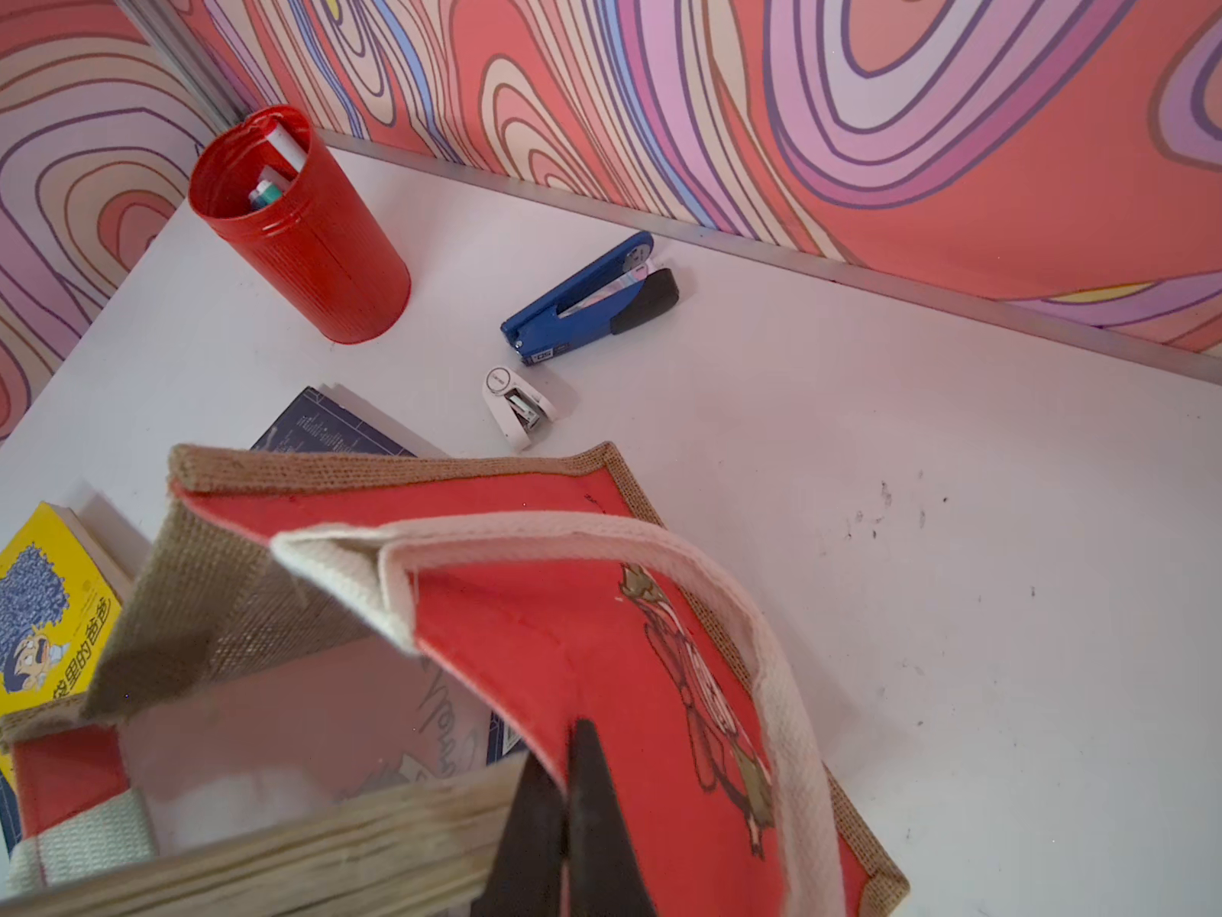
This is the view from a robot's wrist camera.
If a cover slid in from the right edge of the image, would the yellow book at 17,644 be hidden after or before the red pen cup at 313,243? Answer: after
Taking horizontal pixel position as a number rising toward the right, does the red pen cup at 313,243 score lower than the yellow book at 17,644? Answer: no
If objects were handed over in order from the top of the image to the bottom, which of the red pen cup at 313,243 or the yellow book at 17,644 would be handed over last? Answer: the yellow book
